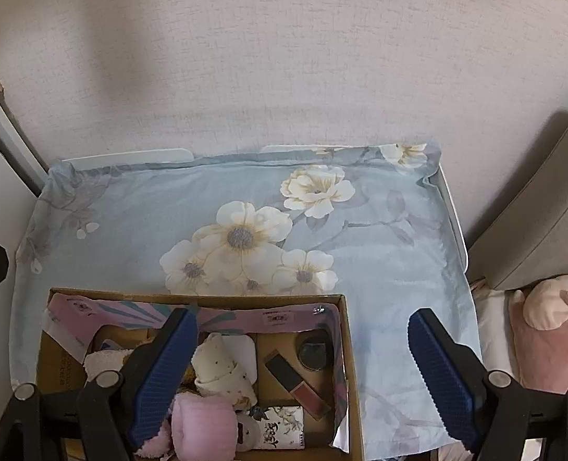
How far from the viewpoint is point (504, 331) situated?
0.531m

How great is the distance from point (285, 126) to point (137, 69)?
0.220 meters

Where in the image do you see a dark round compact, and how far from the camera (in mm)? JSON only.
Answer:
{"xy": [315, 352], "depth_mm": 332}

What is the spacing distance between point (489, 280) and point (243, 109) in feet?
1.932

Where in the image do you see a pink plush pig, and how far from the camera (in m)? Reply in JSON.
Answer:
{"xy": [562, 332], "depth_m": 0.392}

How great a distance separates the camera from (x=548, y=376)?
0.382 meters

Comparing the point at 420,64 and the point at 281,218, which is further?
the point at 281,218

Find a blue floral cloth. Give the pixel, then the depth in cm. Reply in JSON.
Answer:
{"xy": [384, 237], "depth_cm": 41.8}

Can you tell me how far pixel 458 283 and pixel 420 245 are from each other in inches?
2.93

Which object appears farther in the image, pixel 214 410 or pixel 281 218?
pixel 281 218

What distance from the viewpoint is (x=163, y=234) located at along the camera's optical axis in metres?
0.438

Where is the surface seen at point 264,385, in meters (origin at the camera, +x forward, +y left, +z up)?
(0.320, 0.023, -0.169)

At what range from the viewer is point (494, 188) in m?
0.513

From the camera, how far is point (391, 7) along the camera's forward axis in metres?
0.273

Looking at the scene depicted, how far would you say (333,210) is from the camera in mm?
445

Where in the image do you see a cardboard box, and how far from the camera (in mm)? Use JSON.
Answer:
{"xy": [348, 399], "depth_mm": 230}

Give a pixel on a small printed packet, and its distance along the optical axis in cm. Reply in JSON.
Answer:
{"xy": [282, 432], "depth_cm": 28.1}

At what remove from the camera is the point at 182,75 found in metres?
0.356

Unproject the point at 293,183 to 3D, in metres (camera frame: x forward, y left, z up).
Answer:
(0.473, -0.013, 0.070)

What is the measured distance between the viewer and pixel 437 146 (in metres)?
0.437

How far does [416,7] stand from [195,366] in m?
0.451

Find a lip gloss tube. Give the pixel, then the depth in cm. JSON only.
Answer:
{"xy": [295, 386], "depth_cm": 31.6}
